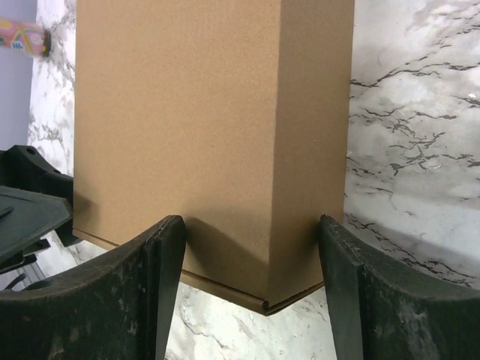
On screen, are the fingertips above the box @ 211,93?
No.
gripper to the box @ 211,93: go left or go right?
Measured against the claw, the box @ 211,93 lies left.
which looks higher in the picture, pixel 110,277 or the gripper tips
The gripper tips are higher in the picture.
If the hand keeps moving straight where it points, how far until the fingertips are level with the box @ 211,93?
In the gripper's forward direction, the gap from the tips to the box @ 211,93 measures 3.8cm.
